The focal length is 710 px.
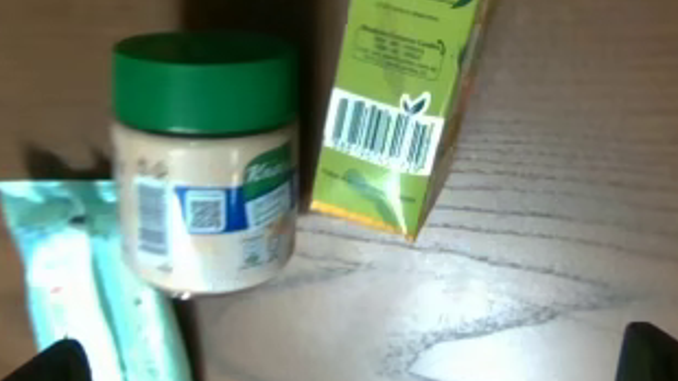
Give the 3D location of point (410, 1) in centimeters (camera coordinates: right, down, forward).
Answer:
(2.1, -5.5, 20.2)

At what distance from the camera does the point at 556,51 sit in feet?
0.827

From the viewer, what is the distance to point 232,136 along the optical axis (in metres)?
0.230

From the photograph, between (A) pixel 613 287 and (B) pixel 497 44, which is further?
(A) pixel 613 287

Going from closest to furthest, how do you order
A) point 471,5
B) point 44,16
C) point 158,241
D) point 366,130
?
point 471,5 < point 366,130 < point 158,241 < point 44,16

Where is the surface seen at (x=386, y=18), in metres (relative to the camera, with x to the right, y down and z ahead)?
(0.014, -0.051, 0.207)

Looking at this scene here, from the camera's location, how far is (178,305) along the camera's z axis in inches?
13.20

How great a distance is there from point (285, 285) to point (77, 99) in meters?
0.123

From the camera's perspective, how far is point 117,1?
11.40 inches

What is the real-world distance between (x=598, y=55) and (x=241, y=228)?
5.47 inches

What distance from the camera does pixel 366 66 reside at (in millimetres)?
214

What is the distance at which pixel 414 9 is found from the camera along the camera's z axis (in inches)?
7.99

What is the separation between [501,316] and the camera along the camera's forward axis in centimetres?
29.4

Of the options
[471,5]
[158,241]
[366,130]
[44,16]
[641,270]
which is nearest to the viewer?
[471,5]

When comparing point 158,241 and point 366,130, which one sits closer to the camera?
point 366,130

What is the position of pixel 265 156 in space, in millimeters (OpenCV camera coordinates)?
(-25, -12, 239)

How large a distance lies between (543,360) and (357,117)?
0.142 meters

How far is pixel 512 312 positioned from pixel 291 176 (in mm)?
109

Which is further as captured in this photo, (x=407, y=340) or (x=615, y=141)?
(x=407, y=340)

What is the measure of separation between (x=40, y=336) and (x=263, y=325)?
10.4cm

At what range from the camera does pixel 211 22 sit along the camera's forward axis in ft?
0.926

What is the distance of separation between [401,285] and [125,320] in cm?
12.2

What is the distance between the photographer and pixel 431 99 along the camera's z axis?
210 millimetres
